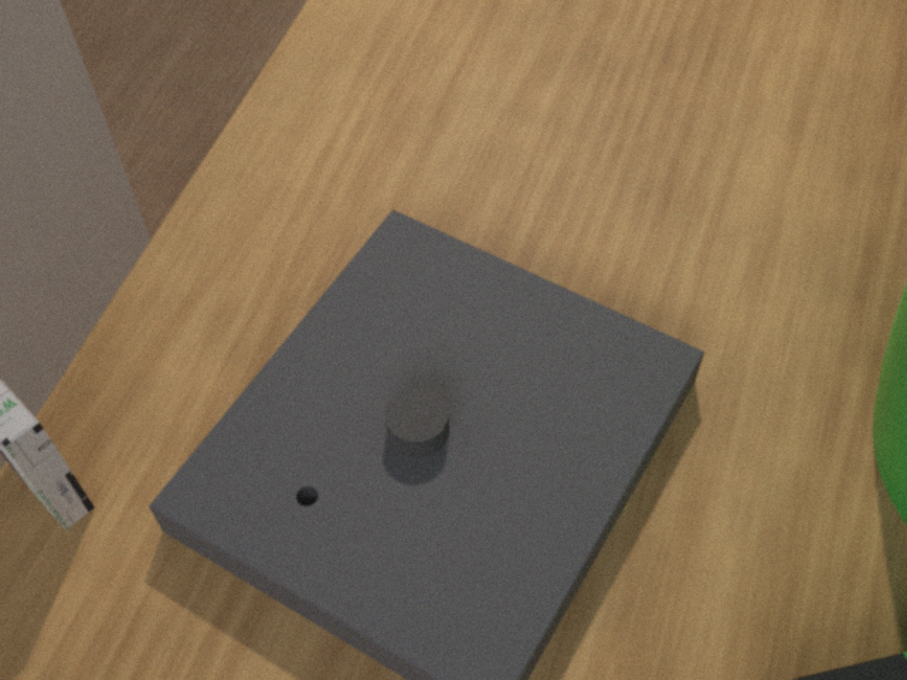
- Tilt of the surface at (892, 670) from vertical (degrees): 90
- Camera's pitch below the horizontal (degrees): 56
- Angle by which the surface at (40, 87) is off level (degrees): 90
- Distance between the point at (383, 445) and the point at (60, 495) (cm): 12
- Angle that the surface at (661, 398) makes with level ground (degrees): 0
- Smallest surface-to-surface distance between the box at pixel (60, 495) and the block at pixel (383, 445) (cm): 3
